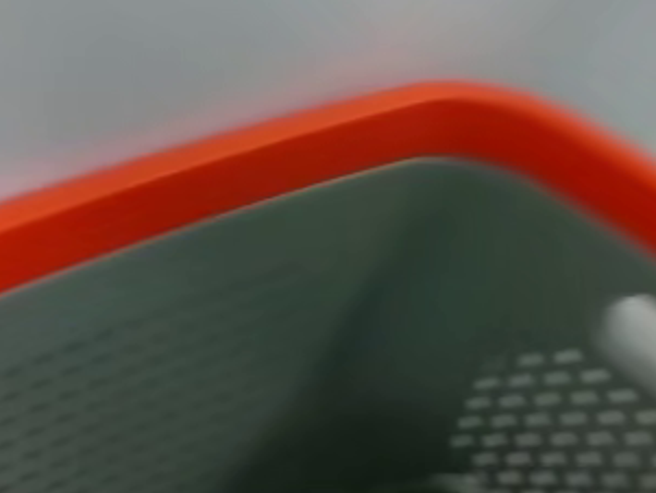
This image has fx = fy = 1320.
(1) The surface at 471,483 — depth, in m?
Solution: Somewhere near 0.483 m.
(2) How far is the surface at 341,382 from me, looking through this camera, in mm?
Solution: 469 mm, roughly.
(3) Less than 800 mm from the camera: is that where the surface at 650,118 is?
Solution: Yes
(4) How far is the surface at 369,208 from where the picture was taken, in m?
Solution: About 0.414 m from the camera.
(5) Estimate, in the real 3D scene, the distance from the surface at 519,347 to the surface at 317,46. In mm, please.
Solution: 135 mm
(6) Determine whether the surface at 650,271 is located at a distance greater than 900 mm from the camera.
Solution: No
